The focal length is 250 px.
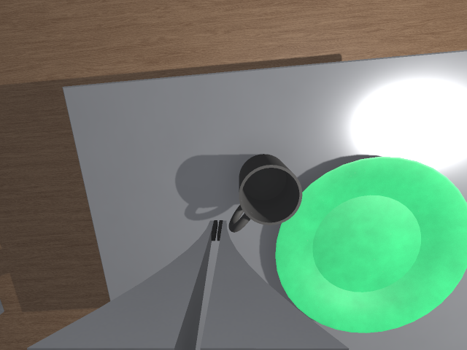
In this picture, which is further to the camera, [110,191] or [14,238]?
[14,238]

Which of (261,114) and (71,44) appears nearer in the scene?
(261,114)

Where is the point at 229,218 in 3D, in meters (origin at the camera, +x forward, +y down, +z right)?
(0.353, 0.062, -0.006)

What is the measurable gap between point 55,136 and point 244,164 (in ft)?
3.87

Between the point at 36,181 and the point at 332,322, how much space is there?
139.2 cm

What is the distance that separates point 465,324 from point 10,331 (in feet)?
6.66

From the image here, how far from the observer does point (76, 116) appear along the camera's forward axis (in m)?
0.33

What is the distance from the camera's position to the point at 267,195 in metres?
0.34

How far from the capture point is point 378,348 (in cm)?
39.8

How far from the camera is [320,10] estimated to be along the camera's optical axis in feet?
3.30

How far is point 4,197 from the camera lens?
4.000ft

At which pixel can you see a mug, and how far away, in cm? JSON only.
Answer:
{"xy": [266, 193], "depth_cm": 33.9}

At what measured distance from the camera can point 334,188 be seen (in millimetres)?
326

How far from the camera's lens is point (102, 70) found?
3.529 feet

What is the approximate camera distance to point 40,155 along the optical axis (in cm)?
116.8

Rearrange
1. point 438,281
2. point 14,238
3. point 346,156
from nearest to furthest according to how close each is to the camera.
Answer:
point 346,156
point 438,281
point 14,238

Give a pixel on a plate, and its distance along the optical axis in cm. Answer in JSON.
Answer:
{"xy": [373, 245], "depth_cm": 35.3}

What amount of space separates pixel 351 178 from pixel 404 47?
105.1cm

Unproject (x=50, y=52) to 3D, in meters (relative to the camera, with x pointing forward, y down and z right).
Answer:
(1.064, -0.530, -0.788)
